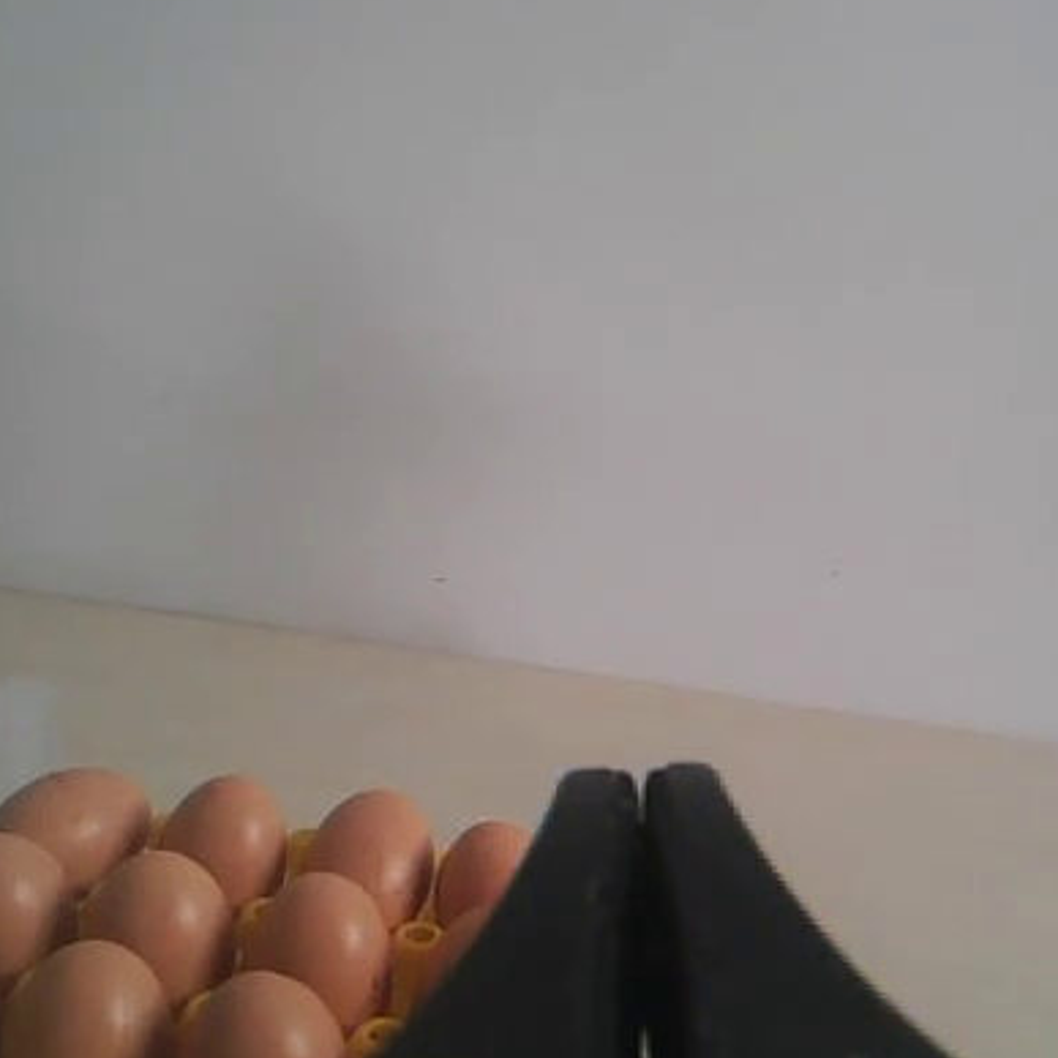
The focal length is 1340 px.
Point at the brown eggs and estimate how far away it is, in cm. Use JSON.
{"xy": [164, 939], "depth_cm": 38.3}
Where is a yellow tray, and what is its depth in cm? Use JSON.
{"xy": [413, 963], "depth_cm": 41.0}
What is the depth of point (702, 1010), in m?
0.079
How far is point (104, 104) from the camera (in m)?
0.658
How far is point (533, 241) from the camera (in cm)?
66.3
